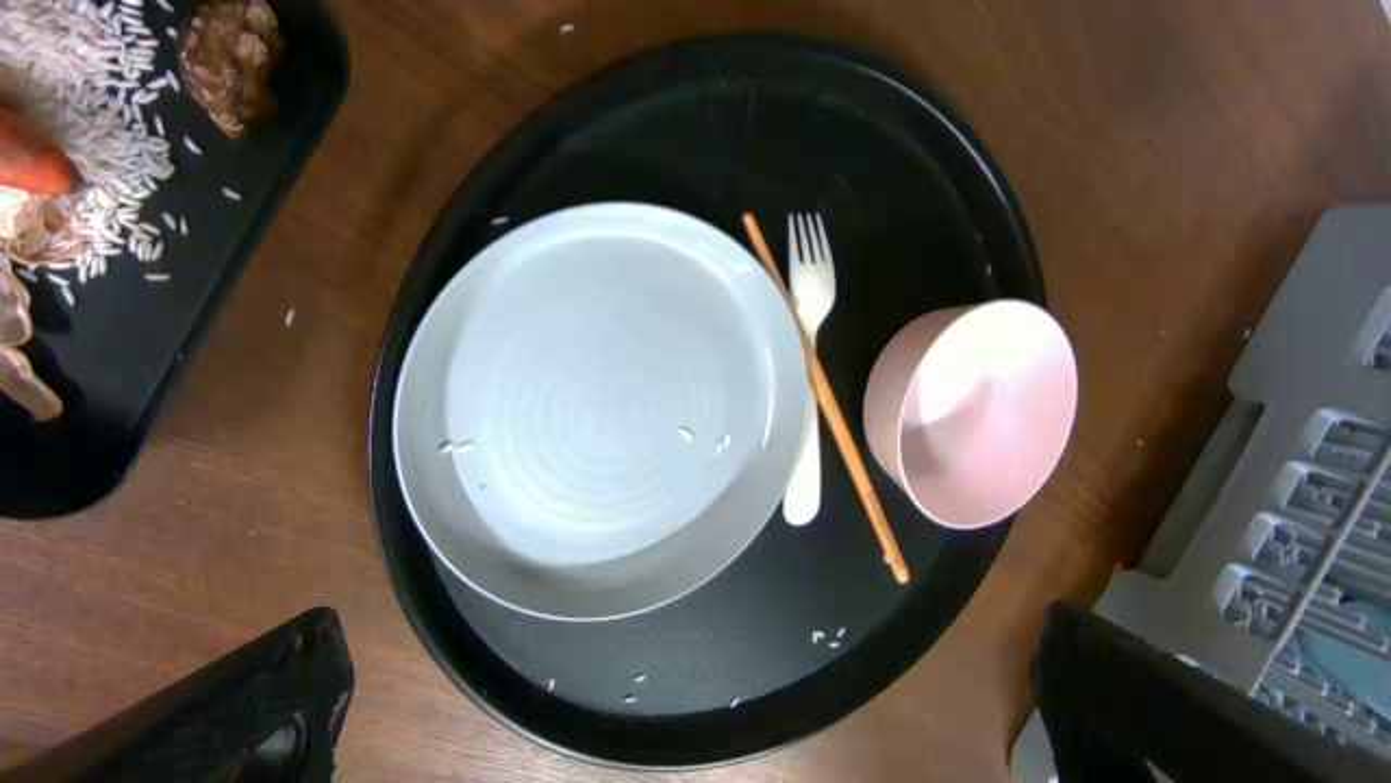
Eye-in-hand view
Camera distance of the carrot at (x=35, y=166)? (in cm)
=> 21.8 centimeters.
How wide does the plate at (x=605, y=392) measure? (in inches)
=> 7.4 inches.
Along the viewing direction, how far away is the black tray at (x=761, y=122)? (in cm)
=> 32.4 centimeters.
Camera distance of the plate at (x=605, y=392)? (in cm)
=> 32.3 centimeters.
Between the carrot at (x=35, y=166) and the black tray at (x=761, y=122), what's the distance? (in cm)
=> 26.4 centimeters.
